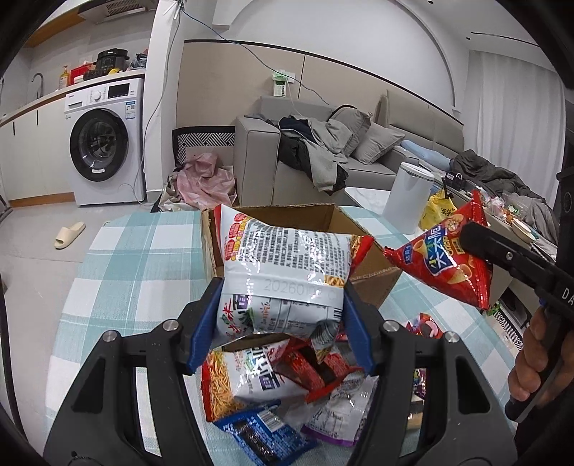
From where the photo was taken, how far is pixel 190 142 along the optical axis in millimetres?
1652

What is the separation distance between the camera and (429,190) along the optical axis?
619mm

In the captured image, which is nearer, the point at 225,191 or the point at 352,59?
the point at 225,191

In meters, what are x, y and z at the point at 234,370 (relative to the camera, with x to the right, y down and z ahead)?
(-0.041, 0.126, 0.156)

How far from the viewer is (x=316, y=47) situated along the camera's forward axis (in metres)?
1.48

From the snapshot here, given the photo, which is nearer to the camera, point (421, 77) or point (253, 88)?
point (253, 88)

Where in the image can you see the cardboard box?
(373, 272)

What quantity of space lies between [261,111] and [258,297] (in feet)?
5.85

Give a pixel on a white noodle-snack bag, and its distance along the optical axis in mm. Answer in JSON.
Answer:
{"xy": [283, 272], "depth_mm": 93}

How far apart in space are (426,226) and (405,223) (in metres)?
0.14

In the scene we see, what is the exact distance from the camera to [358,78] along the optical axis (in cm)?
170.1

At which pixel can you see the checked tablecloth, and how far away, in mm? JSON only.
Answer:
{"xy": [143, 251], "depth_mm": 324}

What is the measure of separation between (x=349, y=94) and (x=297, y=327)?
2.21 m

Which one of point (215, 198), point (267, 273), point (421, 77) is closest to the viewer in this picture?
point (267, 273)

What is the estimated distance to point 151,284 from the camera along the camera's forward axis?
0.27 metres

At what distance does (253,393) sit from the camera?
0.466 ft

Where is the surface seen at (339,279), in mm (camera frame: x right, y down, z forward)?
(27, 26, 99)

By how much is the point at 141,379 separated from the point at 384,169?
1.79m

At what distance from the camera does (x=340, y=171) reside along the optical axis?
132.2cm

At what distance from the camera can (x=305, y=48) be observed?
1473mm
